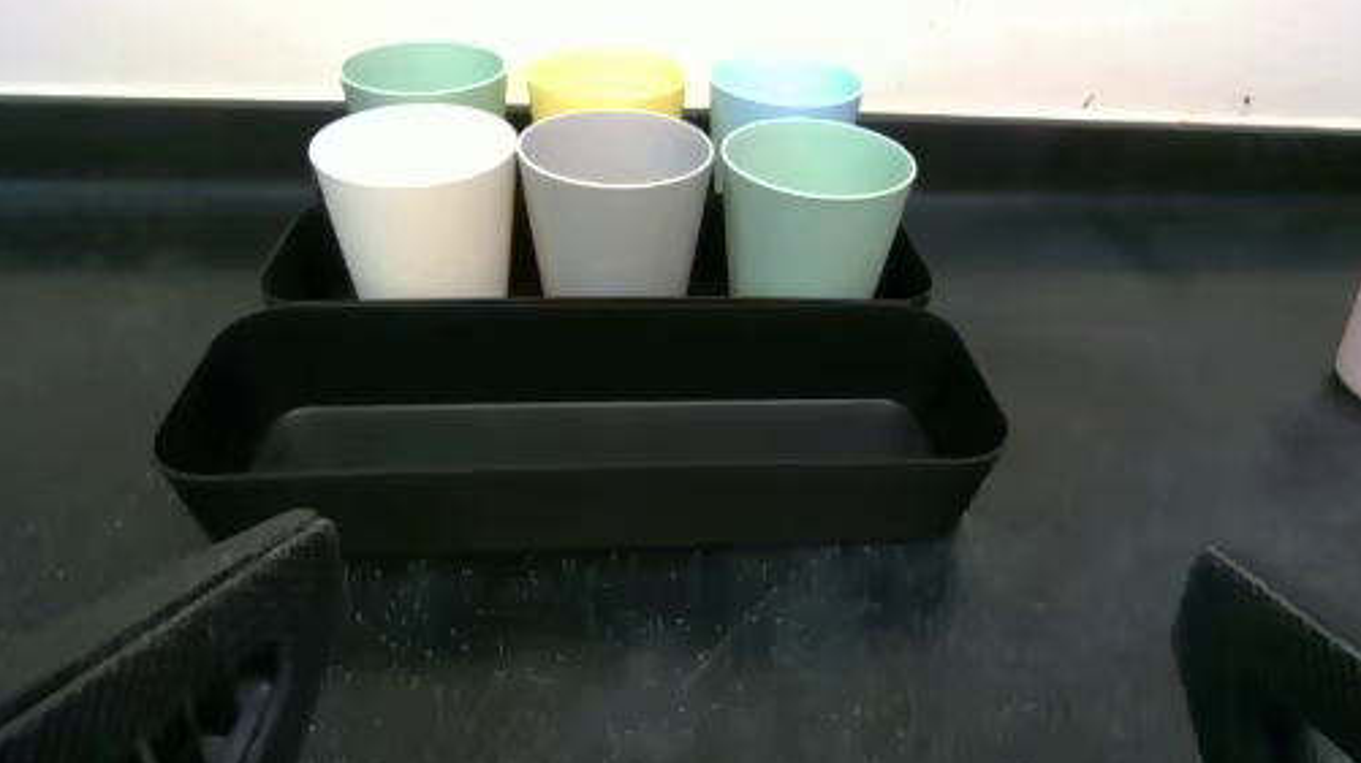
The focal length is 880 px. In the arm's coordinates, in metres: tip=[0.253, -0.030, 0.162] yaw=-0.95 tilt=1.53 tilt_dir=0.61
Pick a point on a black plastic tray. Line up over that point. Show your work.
Black plastic tray: pixel (577, 498)
Spot straight below the gripper: below the picture
Offset right in the picture ≈ -0.042 m
Offset up in the picture ≈ 0.132 m
Picture right, in the arm's axes = (cos(yaw), sin(yaw)) = (cos(-0.95), sin(-0.95)) = (0.582, -0.813)
Picture up, in the arm's axes = (-sin(yaw), cos(yaw)) = (0.813, 0.582)
Move = offset right × picture right + offset up × picture up = -0.042 × (0.582, -0.813) + 0.132 × (0.813, 0.582) = (0.083, 0.111) m
Target = tip + move = (0.253, -0.030) + (0.083, 0.111) = (0.336, 0.081) m
Length of the move = √(0.083² + 0.111²) = 0.139 m
Lined up already (within 0.02 m)? 0.139 ≥ 0.02, so no
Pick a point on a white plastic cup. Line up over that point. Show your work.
White plastic cup: pixel (416, 202)
Spot straight below the gripper: below the picture
Offset right in the picture ≈ -0.115 m
Offset up in the picture ≈ 0.219 m
Picture right, in the arm's axes = (cos(yaw), sin(yaw)) = (cos(-0.95), sin(-0.95)) = (0.582, -0.813)
Picture up, in the arm's axes = (-sin(yaw), cos(yaw)) = (0.813, 0.582)
Move = offset right × picture right + offset up × picture up = -0.115 × (0.582, -0.813) + 0.219 × (0.813, 0.582) = (0.111, 0.221) m
Target = tip + move = (0.253, -0.030) + (0.111, 0.221) = (0.364, 0.191) m
Length of the move = √(0.111² + 0.221²) = 0.247 m
Lined up already (within 0.02 m)? 0.247 ≥ 0.02, so no
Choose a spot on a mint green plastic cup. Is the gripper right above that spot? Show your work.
Mint green plastic cup: pixel (819, 207)
Spot straight below the gripper: below the picture
Offset right in the picture ≈ 0.027 m
Offset up in the picture ≈ 0.235 m
Picture right, in the arm's axes = (cos(yaw), sin(yaw)) = (cos(-0.95), sin(-0.95)) = (0.582, -0.813)
Picture up, in the arm's axes = (-sin(yaw), cos(yaw)) = (0.813, 0.582)
Move = offset right × picture right + offset up × picture up = 0.027 × (0.582, -0.813) + 0.235 × (0.813, 0.582) = (0.207, 0.115) m
Target = tip + move = (0.253, -0.030) + (0.207, 0.115) = (0.460, 0.085) m
Length of the move = √(0.207² + 0.115²) = 0.237 m
Lined up (within 0.02 m)? 0.237 ≥ 0.02, so no
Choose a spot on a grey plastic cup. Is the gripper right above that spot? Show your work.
Grey plastic cup: pixel (618, 202)
Spot straight below the gripper: below the picture
Offset right in the picture ≈ -0.046 m
Offset up in the picture ≈ 0.232 m
Picture right, in the arm's axes = (cos(yaw), sin(yaw)) = (cos(-0.95), sin(-0.95)) = (0.582, -0.813)
Picture up, in the arm's axes = (-sin(yaw), cos(yaw)) = (0.813, 0.582)
Move = offset right × picture right + offset up × picture up = -0.046 × (0.582, -0.813) + 0.232 × (0.813, 0.582) = (0.162, 0.172) m
Target = tip + move = (0.253, -0.030) + (0.162, 0.172) = (0.415, 0.142) m
Length of the move = √(0.162² + 0.172²) = 0.236 m
Lined up (within 0.02 m)? 0.236 ≥ 0.02, so no
